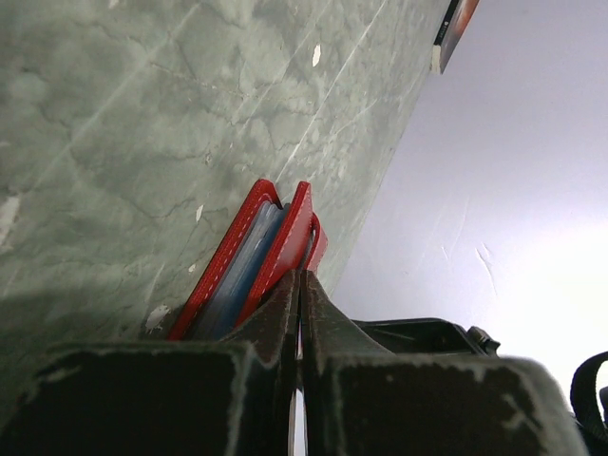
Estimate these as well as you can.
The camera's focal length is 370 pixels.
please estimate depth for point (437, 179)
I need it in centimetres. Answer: 61.2cm
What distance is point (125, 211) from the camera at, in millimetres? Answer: 69mm
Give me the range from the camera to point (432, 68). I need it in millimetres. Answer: 570mm
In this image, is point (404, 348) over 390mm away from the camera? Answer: no
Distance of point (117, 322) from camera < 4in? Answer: yes
